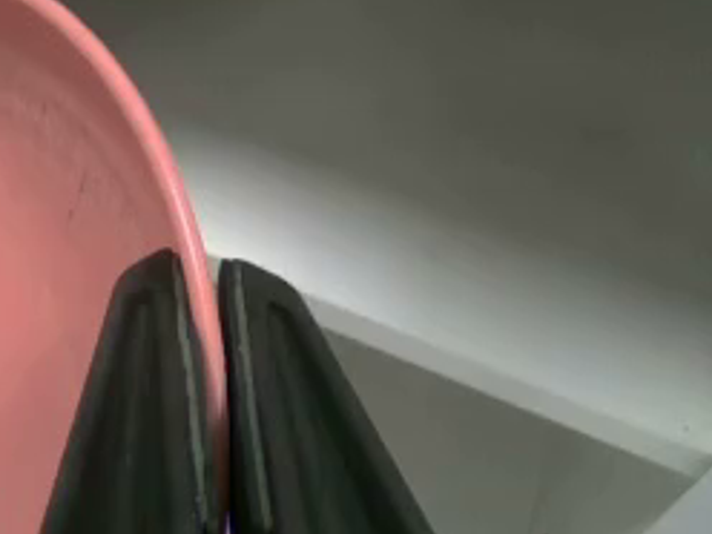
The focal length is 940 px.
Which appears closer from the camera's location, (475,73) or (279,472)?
(279,472)

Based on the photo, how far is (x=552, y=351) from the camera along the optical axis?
457 mm

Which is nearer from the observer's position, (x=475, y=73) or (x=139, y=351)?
(x=139, y=351)

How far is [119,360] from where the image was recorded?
0.337 ft

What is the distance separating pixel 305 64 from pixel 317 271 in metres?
0.174

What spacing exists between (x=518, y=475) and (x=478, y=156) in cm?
26.9

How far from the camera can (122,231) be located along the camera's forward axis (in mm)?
139

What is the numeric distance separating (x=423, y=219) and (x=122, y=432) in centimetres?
41.4

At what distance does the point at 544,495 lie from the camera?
0.673m

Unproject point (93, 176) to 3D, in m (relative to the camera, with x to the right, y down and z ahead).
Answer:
(-0.041, -0.014, 0.143)

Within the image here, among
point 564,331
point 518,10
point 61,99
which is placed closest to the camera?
point 61,99

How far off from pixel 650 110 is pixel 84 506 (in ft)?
1.886

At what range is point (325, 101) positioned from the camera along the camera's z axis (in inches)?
21.95

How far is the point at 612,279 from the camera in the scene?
500 mm

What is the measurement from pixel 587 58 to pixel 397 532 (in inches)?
23.17

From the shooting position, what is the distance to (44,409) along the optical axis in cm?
14.2

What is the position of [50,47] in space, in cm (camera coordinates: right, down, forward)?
(-4.6, -3.4, 13.9)

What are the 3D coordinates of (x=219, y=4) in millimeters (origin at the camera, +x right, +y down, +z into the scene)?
(-88, -168, 607)

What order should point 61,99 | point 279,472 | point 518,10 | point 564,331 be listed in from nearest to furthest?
1. point 279,472
2. point 61,99
3. point 564,331
4. point 518,10

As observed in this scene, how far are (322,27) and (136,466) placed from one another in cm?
54.8

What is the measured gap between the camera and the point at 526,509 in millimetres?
692

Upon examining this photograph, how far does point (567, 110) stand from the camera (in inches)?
23.58

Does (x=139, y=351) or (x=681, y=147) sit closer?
(x=139, y=351)
